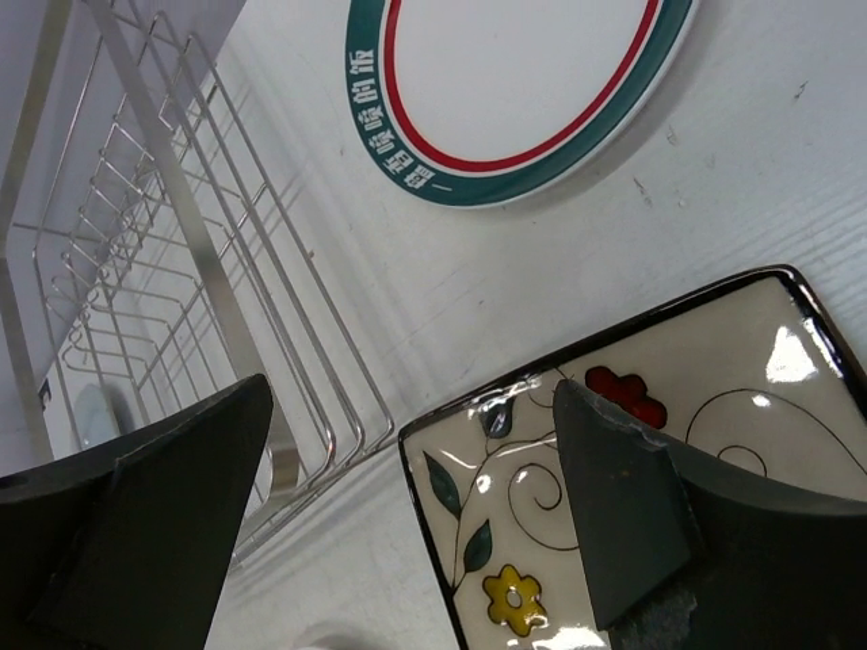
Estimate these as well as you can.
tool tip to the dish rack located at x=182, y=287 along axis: 26.2 centimetres.
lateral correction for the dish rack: Left by 23.1 centimetres.
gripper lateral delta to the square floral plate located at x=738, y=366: Right by 12.0 centimetres.
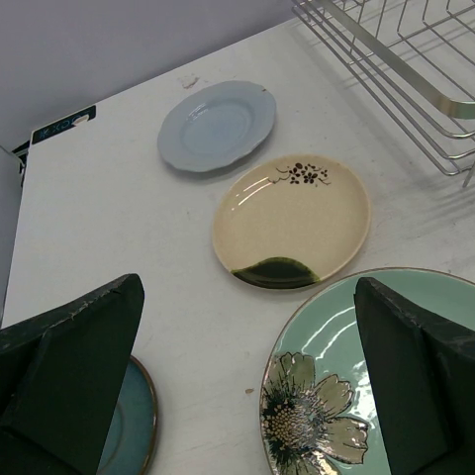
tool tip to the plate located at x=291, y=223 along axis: 16.8 centimetres.
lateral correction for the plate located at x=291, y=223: Right by 3.3 centimetres.
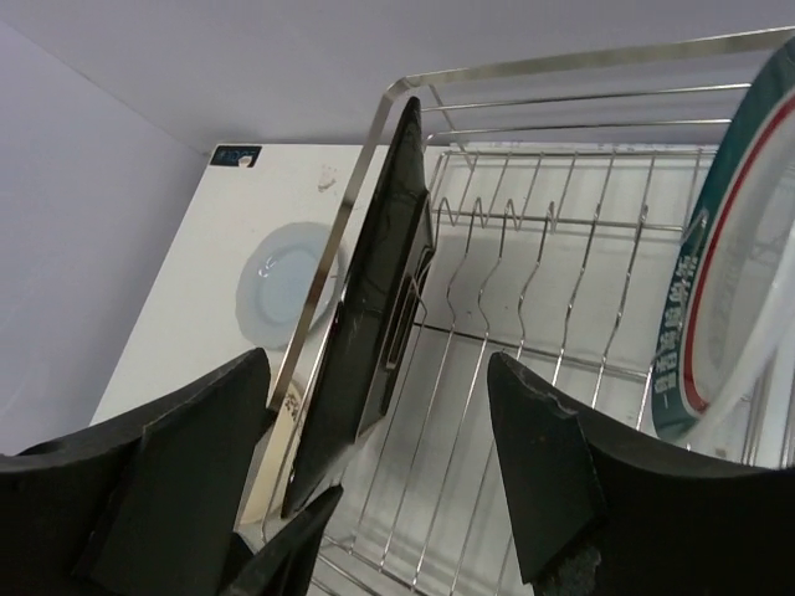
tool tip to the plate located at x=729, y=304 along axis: 8.2 centimetres.
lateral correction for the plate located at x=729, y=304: Right by 18.2 centimetres.
